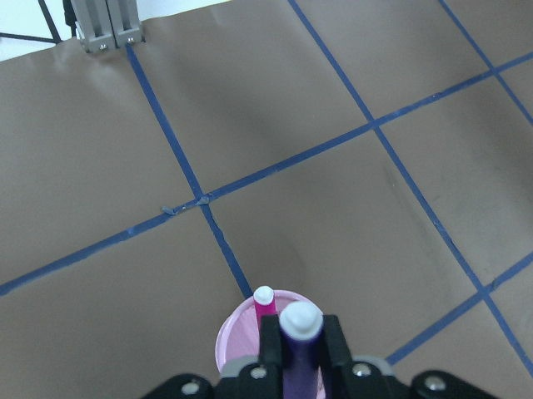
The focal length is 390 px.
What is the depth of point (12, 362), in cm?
33.5
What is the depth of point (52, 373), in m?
0.338
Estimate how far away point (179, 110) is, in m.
0.449
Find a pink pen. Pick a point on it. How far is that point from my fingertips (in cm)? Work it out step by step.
Where the fingertips would meet: pixel (298, 339), depth: about 16.0 cm
Pink pen: pixel (263, 295), depth: about 28.1 cm
Ahead = object depth - fingertip depth = 28.1 - 16.0 = 12.1 cm
Right of the fingertips: about -1.6 cm
Down from the fingertips: about 1.1 cm
Distance = sqrt(ahead^2 + right^2 + down^2) = sqrt(12.1^2 + (-1.6)^2 + 1.1^2) = 12.3 cm
